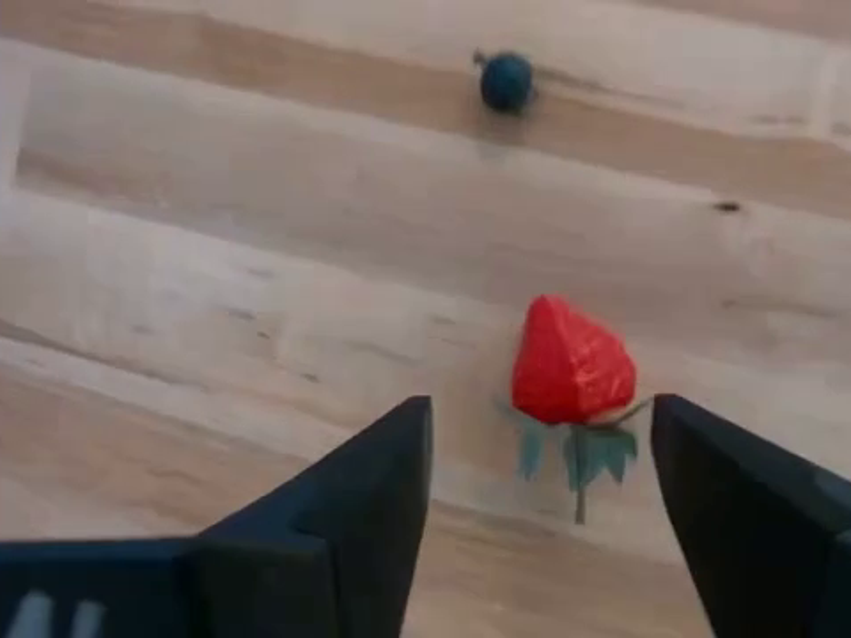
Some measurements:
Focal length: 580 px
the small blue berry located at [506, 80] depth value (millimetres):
152
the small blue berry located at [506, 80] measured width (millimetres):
14
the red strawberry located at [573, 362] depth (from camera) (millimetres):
137
